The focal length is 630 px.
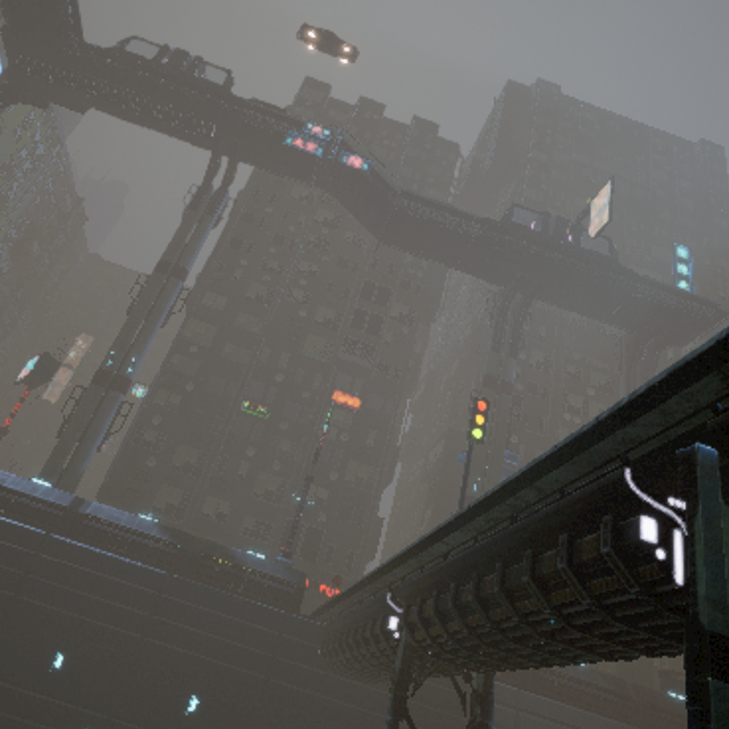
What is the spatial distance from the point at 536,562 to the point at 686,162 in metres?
76.2

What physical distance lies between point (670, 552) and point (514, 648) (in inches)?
285

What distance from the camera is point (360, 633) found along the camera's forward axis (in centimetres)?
2375

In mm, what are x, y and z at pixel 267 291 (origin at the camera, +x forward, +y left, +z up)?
(52672, 8214, 6322)

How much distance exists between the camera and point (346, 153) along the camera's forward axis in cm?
4312

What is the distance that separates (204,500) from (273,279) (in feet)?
64.2

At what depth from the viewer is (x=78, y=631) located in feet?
95.9

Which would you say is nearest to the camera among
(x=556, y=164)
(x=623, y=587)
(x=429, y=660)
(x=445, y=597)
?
(x=623, y=587)

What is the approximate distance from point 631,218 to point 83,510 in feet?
197

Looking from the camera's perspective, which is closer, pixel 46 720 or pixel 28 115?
pixel 46 720

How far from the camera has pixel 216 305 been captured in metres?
49.3

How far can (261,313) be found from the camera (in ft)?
169

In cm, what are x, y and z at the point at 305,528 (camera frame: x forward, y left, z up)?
(4351, 403, -1075)

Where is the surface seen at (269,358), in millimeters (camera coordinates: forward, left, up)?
(48284, 7304, 629)

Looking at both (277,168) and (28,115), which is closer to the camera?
(277,168)

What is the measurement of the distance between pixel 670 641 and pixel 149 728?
83.6 feet

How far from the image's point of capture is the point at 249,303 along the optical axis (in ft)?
170

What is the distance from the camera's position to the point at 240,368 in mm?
48954

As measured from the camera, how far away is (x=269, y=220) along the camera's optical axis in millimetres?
54023

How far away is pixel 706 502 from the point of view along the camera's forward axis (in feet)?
29.2

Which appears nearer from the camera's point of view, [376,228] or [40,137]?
[376,228]

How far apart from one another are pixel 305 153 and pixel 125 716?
35.2m

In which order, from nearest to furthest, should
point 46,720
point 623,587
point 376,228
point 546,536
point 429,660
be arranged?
point 623,587, point 546,536, point 429,660, point 46,720, point 376,228
